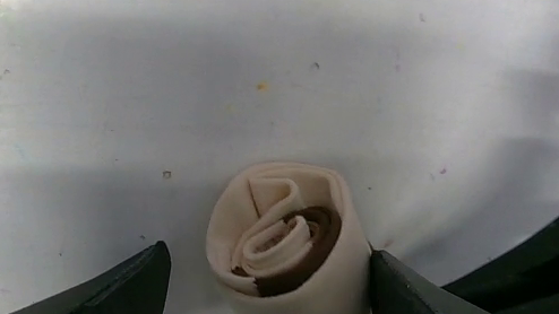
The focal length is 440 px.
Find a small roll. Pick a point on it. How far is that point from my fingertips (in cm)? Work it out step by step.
Where the fingertips would meet: at (268, 257), depth ~ 14.9 cm
Small roll: at (289, 250), depth ~ 13.7 cm
Ahead = object depth - fingertip depth = 13.7 - 14.9 = -1.2 cm
Right of the fingertips ~ 0.7 cm
Down from the fingertips ~ -0.4 cm
Straight-line distance = sqrt(ahead**2 + right**2 + down**2) = sqrt((-1.2)**2 + 0.7**2 + (-0.4)**2) = 1.4 cm
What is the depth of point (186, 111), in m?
0.143
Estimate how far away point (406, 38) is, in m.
0.170
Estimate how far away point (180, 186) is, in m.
0.150
